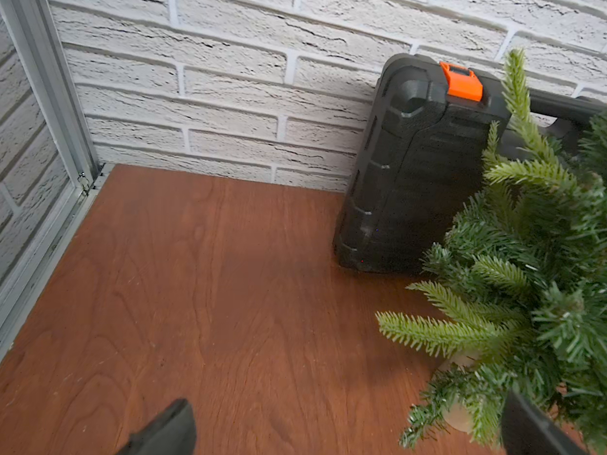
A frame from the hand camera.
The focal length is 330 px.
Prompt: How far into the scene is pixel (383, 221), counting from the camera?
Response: Pixel (383, 221) has a depth from the camera of 394 millimeters.

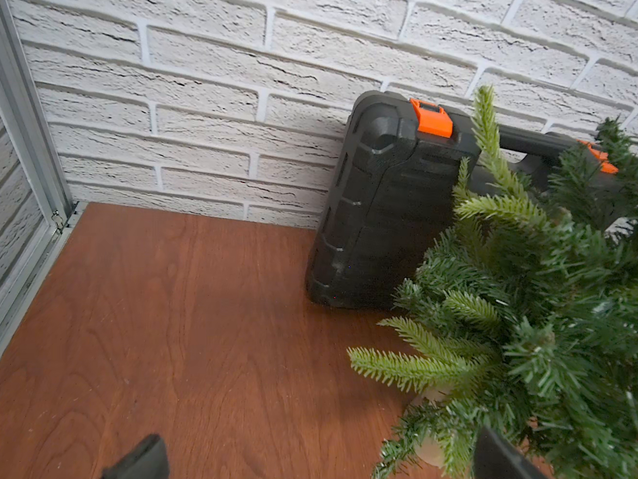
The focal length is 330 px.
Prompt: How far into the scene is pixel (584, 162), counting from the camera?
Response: Pixel (584, 162) has a depth from the camera of 250 millimeters.

